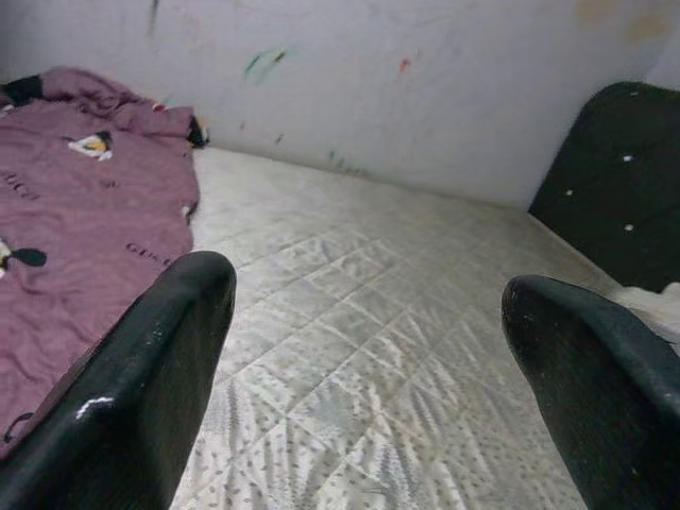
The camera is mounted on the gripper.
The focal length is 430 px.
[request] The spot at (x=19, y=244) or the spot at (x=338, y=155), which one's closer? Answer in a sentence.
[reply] Between the spot at (x=338, y=155) and the spot at (x=19, y=244), the lens is nearest to the spot at (x=19, y=244).
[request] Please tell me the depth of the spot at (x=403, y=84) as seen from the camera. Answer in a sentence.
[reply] The z-distance from the camera to the spot at (x=403, y=84) is 56.3 inches.
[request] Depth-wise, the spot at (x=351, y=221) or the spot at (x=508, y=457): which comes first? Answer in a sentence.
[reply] Of the two, the spot at (x=351, y=221) and the spot at (x=508, y=457), the one nearest the camera is the spot at (x=508, y=457).
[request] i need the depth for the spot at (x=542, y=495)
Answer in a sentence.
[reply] In camera coordinates, the spot at (x=542, y=495) has a depth of 23.0 inches.
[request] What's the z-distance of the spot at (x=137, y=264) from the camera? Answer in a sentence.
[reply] The camera is separated from the spot at (x=137, y=264) by 28.7 inches.
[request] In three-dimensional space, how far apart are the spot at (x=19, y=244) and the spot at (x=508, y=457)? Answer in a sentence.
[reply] Measured in 3D, the distance from the spot at (x=19, y=244) to the spot at (x=508, y=457) is 32.3 inches.
